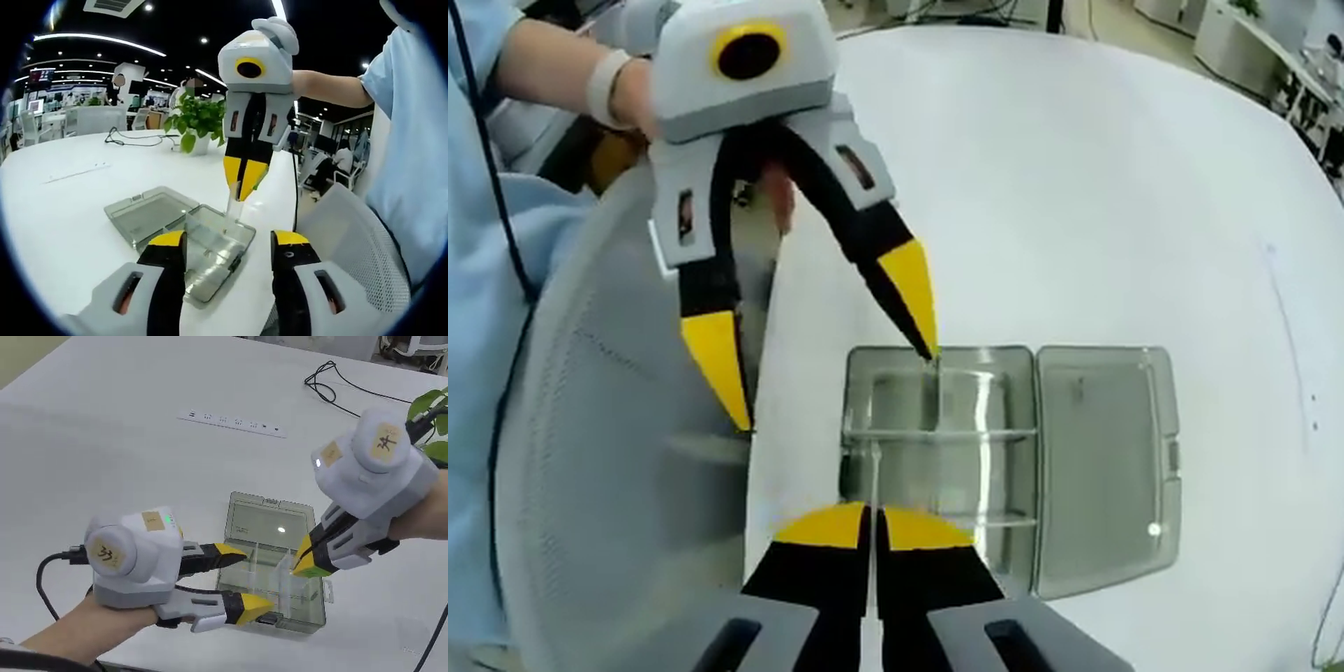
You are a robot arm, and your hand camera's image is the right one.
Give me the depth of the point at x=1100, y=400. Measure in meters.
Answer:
approx. 0.225 m
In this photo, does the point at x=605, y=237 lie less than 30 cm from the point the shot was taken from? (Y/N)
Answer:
Y
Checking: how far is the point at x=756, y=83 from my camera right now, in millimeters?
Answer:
approx. 111 mm
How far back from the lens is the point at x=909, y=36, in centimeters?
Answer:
approx. 48.3 cm
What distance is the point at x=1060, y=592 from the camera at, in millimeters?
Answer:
approx. 172 mm
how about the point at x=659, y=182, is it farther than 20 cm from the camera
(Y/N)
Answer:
N
